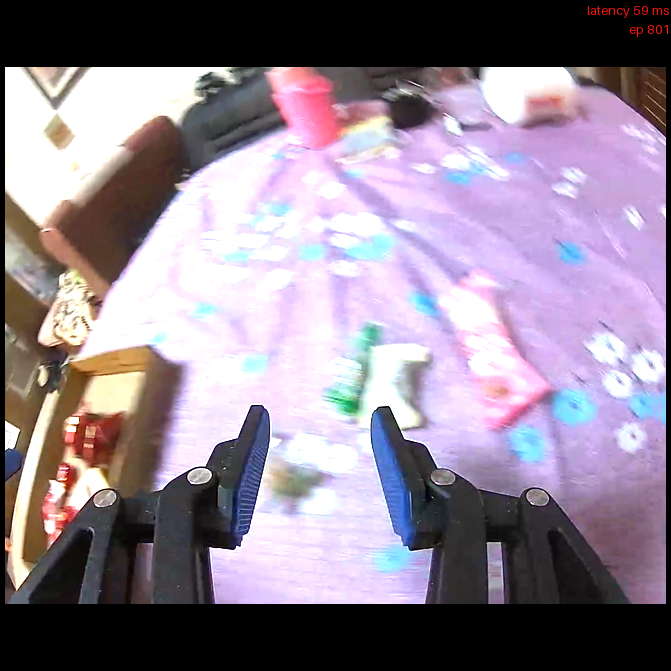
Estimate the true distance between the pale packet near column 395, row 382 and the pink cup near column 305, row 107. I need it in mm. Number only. 423
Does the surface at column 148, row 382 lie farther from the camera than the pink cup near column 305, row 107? No.
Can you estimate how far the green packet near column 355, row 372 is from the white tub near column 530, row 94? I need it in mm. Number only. 381
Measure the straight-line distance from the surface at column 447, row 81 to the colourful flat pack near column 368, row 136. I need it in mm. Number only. 151
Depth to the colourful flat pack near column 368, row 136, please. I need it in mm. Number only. 399
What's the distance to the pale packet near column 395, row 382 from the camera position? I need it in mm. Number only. 202
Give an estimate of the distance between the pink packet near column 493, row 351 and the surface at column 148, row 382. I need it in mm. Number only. 275
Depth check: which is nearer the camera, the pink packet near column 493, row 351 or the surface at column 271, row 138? pink packet near column 493, row 351
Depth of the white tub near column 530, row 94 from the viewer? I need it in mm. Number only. 253
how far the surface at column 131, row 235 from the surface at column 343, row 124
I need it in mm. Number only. 1270
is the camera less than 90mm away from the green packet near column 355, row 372 No.
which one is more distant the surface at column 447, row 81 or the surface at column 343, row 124 surface at column 343, row 124
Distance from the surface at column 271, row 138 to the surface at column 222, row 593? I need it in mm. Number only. 693
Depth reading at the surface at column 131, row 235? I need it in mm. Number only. 1256
